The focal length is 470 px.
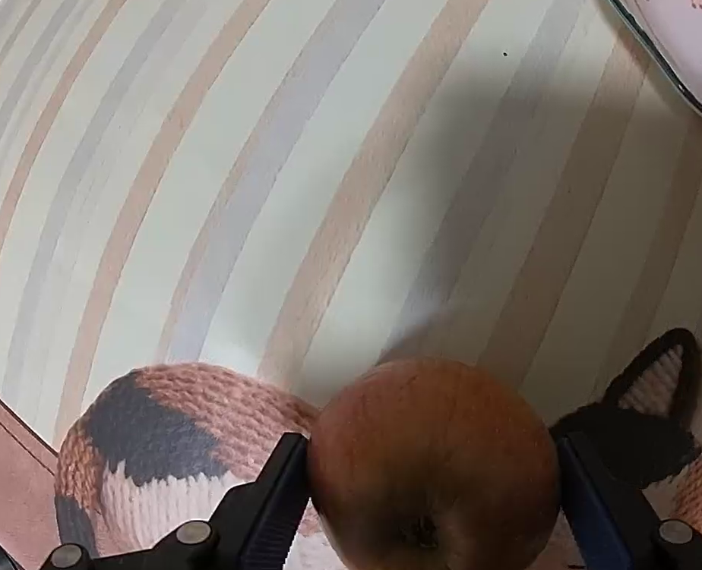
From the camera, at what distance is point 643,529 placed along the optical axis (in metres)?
0.061

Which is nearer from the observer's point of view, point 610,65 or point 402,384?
point 402,384

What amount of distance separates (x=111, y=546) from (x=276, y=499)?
0.128 meters

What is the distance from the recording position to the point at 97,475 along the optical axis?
0.156m

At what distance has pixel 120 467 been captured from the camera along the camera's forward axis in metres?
0.154

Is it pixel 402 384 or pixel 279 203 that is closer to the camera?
pixel 402 384

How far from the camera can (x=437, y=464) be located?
0.263ft

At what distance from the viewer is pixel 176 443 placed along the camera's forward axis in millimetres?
150

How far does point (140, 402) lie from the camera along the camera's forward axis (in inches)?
6.05

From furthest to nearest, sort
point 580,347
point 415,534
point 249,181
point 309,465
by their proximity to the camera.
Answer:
point 249,181 → point 580,347 → point 309,465 → point 415,534

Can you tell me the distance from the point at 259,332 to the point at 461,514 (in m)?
0.091

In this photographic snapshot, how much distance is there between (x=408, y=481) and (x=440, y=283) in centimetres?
7.2

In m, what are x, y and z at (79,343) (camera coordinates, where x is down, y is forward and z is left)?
(0.021, 0.161, 0.108)

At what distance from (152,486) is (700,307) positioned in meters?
0.205

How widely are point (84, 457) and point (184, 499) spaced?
0.163 feet

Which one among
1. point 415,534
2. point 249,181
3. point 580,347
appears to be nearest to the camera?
point 415,534

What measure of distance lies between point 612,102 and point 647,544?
0.139 meters

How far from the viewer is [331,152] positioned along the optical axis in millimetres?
149

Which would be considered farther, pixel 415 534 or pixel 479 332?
pixel 479 332

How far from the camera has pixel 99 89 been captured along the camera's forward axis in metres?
0.170

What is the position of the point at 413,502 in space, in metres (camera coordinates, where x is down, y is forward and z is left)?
(0.040, 0.078, -0.011)

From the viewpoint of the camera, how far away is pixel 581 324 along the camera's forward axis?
0.131 meters

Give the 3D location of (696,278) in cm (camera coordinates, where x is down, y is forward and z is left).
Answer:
(-0.4, 12.5, -11.4)
